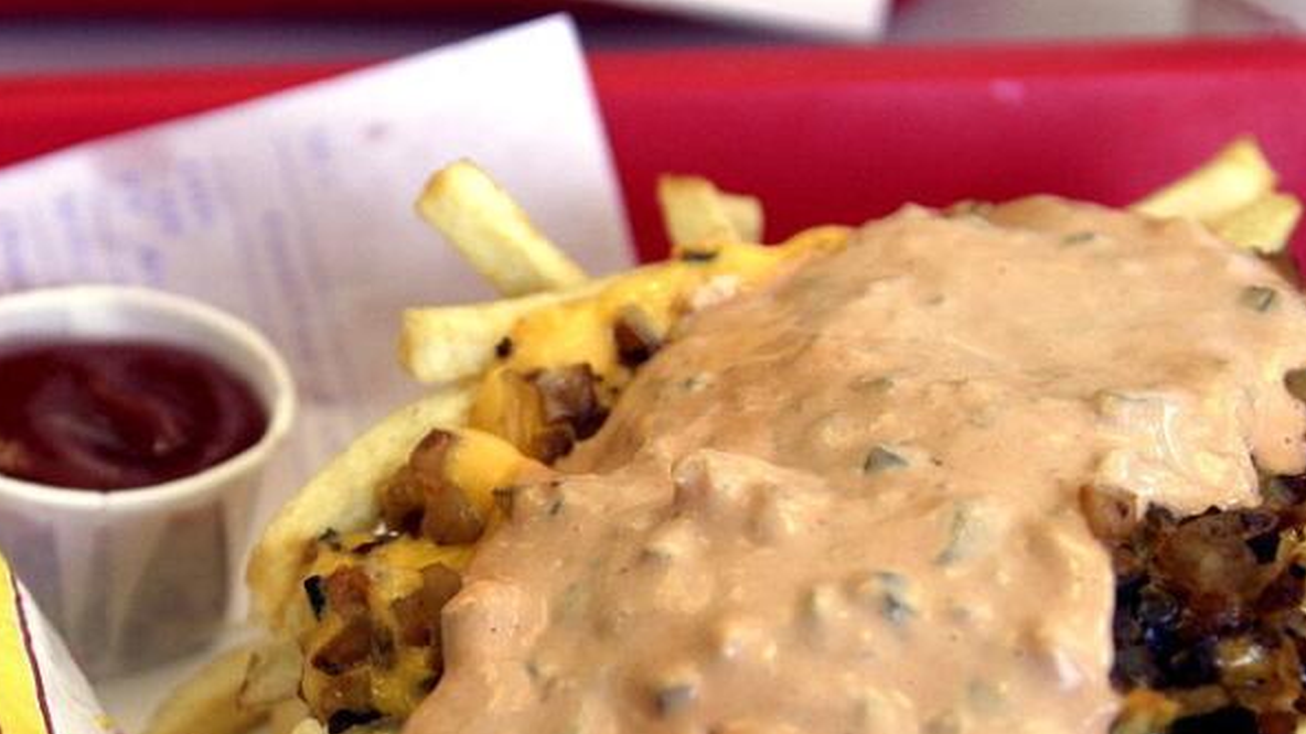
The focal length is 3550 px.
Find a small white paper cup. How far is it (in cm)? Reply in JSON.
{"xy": [124, 536], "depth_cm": 46.5}
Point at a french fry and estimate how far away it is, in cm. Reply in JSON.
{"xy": [583, 311], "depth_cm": 43.3}
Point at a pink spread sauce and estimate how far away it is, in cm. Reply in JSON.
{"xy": [819, 675], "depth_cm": 36.2}
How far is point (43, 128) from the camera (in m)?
0.503
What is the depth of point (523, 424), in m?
0.423
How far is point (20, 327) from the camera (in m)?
0.488
